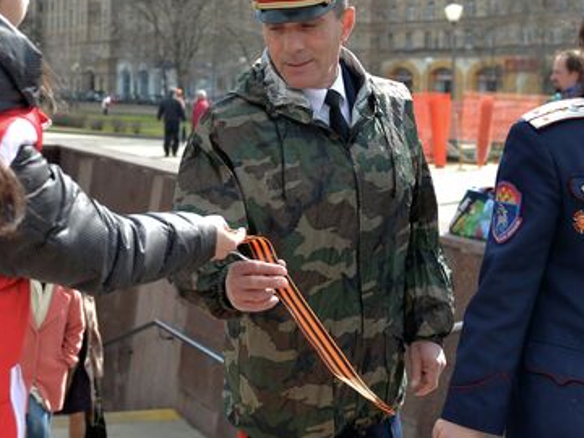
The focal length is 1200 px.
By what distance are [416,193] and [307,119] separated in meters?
0.46

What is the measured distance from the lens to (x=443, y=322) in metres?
3.46

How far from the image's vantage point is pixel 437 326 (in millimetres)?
3456

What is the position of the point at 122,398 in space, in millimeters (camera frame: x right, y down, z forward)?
(-2121, 2245, 15124)

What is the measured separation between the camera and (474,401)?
2.93 m

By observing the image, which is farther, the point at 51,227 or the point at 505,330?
the point at 505,330

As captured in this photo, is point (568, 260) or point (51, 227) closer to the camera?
point (51, 227)

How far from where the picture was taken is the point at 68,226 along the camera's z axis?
86.9 inches

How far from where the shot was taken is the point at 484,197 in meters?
8.00

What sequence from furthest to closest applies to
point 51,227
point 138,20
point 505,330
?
point 138,20
point 505,330
point 51,227

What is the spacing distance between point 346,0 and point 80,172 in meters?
16.8

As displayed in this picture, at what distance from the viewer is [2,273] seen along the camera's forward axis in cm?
219

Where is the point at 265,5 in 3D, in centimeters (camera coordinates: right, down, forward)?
(-8, -61, 341)

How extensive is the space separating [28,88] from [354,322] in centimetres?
143

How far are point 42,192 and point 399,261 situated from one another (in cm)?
149

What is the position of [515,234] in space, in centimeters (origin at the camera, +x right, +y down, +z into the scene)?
(55, 4, 296)

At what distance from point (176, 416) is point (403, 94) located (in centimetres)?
970

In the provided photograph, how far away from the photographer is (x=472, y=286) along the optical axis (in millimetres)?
7520

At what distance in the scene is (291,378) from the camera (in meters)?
3.31

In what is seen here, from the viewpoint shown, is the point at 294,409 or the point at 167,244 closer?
the point at 167,244

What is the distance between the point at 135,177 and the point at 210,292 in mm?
12768

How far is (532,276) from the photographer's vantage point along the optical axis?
9.64ft

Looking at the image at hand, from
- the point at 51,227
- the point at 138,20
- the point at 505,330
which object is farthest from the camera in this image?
the point at 138,20
